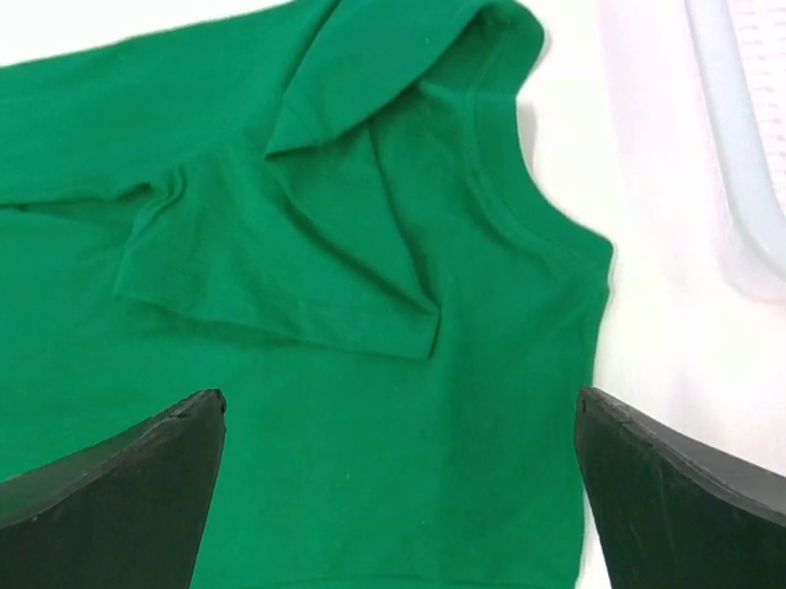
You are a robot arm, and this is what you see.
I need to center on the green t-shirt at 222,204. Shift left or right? Left.
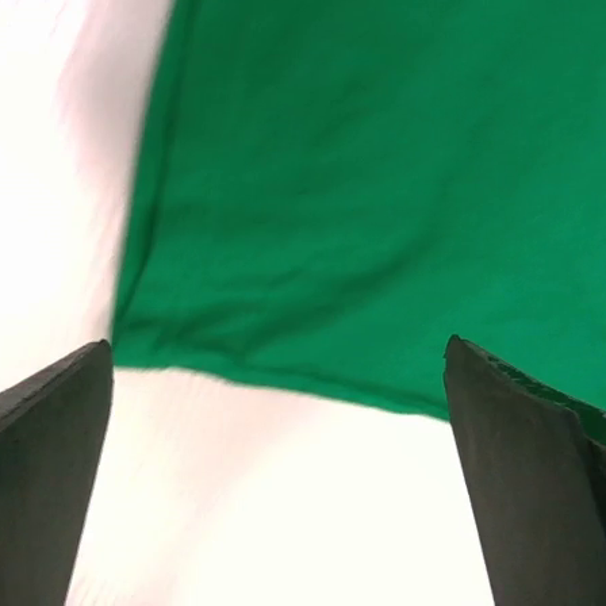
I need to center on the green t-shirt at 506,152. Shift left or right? Right.
